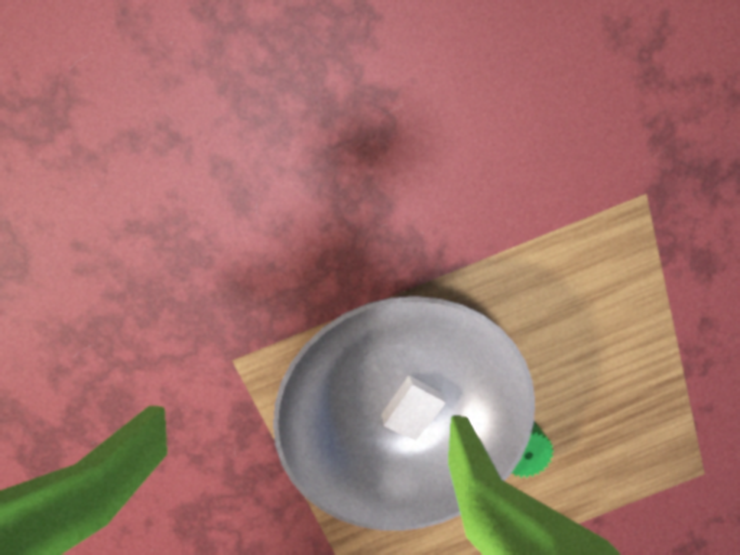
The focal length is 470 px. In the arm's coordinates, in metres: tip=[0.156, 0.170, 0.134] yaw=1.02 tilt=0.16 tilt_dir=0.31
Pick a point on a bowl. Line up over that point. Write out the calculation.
Bowl: pixel (362, 385)
Spot straight below the gripper: (317, 268)
Offset right in the image ≈ 0.031 m
Offset up in the image ≈ -0.085 m
Image right, in the arm's axes = (cos(yaw), sin(yaw)) = (cos(1.02), sin(1.02)) = (0.523, 0.852)
Image up, in the arm's axes = (-sin(yaw), cos(yaw)) = (-0.852, 0.523)
Move = offset right * image right + offset up * image up = 0.031 * (0.523, 0.852) + (-0.085) * (-0.852, 0.523) = (0.089, -0.018) m
Target = tip + move = (0.156, 0.170) + (0.089, -0.018) = (0.245, 0.152) m
Distance to move = sqrt(0.089^2 + (-0.018)^2) = 0.091 m
Lined up to begin with (within 0.02 m)? 0.091 >= 0.02, so no
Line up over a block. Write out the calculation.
Block: pixel (412, 409)
Spot straight below the gripper: (317, 268)
Offset right in the image ≈ 0.066 m
Offset up in the image ≈ -0.097 m
Image right, in the arm's axes = (cos(yaw), sin(yaw)) = (cos(1.02), sin(1.02)) = (0.523, 0.852)
Image up, in the arm's axes = (-sin(yaw), cos(yaw)) = (-0.852, 0.523)
Move = offset right * image right + offset up * image up = 0.066 * (0.523, 0.852) + (-0.097) * (-0.852, 0.523) = (0.117, 0.006) m
Target = tip + move = (0.156, 0.170) + (0.117, 0.006) = (0.273, 0.176) m
Distance to move = sqrt(0.117^2 + 0.006^2) = 0.117 m
Lined up to begin with (within 0.02 m)? 0.117 >= 0.02, so no
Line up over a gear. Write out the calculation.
Gear: pixel (535, 454)
Spot straight below the gripper: (317, 268)
Offset right in the image ≈ 0.158 m
Offset up in the image ≈ -0.134 m
Image right, in the arm's axes = (cos(yaw), sin(yaw)) = (cos(1.02), sin(1.02)) = (0.523, 0.852)
Image up, in the arm's axes = (-sin(yaw), cos(yaw)) = (-0.852, 0.523)
Move = offset right * image right + offset up * image up = 0.158 * (0.523, 0.852) + (-0.134) * (-0.852, 0.523) = (0.197, 0.065) m
Target = tip + move = (0.156, 0.170) + (0.197, 0.065) = (0.353, 0.235) m
Distance to move = sqrt(0.197^2 + 0.065^2) = 0.207 m
Lined up to begin with (within 0.02 m)? 0.207 >= 0.02, so no
